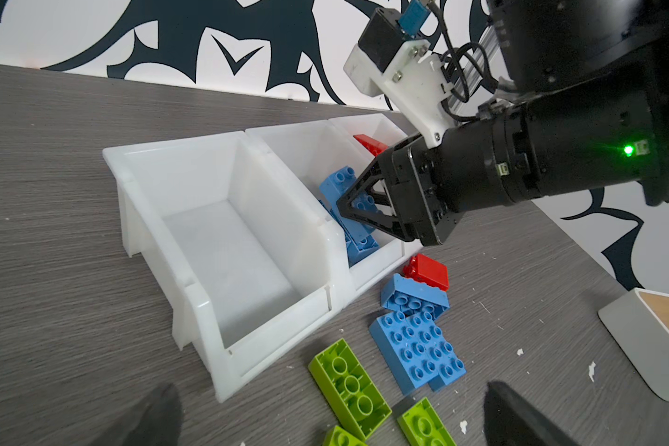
Looking at the image, does the red block near (424,269) sit to the right of the end effector?
1: No
2: Yes
2: Yes
Side of the studded blue lego near (409,297) with respect to the end effector: left or right?
1: left
2: right
2: right
Estimate how much forward motion is left before the fingertips draw even with the red block near (424,269).
1: 23.1 centimeters
2: 41.8 centimeters
3: 12.8 centimeters
4: 7.1 centimeters
1: 23.1 centimeters
